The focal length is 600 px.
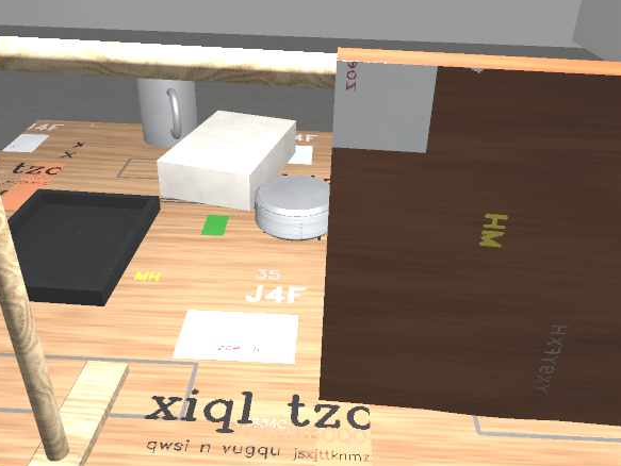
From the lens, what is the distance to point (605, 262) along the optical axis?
0.822 ft

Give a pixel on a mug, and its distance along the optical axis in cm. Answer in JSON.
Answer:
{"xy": [163, 110], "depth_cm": 75.4}

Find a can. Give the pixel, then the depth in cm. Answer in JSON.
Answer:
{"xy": [293, 207], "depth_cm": 58.3}

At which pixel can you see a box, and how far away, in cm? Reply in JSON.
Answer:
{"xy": [227, 160], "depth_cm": 65.0}

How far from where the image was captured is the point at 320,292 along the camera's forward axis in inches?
20.79

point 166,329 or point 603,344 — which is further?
point 166,329

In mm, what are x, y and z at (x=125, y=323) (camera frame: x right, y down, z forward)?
(-149, 73, 484)

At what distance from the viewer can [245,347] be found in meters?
0.465

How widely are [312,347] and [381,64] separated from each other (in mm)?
292

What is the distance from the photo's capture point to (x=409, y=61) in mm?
219

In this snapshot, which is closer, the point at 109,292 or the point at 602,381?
the point at 602,381

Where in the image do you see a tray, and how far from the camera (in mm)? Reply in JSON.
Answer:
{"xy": [71, 245], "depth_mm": 574}

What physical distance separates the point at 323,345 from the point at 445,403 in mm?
69

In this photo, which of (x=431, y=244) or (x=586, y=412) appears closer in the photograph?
(x=431, y=244)

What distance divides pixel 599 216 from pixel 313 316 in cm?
29.2

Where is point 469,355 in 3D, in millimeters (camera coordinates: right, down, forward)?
(74, 57, 280)

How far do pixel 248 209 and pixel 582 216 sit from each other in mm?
439

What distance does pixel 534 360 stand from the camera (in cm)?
27.8

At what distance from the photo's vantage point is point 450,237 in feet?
0.824

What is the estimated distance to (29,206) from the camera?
61.0 cm

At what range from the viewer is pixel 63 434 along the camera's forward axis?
0.355m
